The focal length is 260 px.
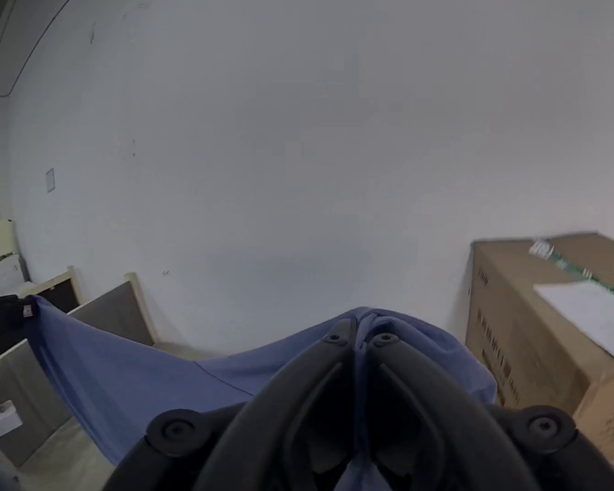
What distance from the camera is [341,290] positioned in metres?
0.909

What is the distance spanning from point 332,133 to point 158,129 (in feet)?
2.479

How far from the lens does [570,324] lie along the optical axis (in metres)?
0.267

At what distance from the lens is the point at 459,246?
2.450 feet

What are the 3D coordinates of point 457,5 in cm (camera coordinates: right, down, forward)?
(44.7, -77.5, 48.2)

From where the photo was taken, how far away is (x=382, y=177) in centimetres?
75.1

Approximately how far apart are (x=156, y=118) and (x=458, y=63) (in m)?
1.175

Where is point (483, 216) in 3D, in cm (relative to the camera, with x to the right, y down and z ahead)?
(56.1, -8.1, 69.3)

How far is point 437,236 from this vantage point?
759mm

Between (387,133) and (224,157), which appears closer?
(387,133)

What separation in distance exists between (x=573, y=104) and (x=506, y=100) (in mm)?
295

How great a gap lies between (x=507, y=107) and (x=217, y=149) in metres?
1.005

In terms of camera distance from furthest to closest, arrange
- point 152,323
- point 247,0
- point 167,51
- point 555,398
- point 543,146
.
1. point 152,323
2. point 167,51
3. point 247,0
4. point 543,146
5. point 555,398

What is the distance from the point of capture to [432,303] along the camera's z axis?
83.3 centimetres

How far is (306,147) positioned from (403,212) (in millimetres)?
375

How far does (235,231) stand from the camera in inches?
37.61

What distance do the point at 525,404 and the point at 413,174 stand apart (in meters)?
0.689

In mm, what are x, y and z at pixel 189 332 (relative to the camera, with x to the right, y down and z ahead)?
(-603, 445, 1211)

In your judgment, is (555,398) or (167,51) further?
(167,51)

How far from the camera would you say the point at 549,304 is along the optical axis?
33.6 centimetres

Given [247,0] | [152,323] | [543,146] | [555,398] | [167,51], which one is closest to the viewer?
[555,398]

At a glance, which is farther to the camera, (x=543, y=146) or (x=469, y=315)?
(x=469, y=315)

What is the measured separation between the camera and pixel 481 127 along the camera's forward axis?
0.609 metres
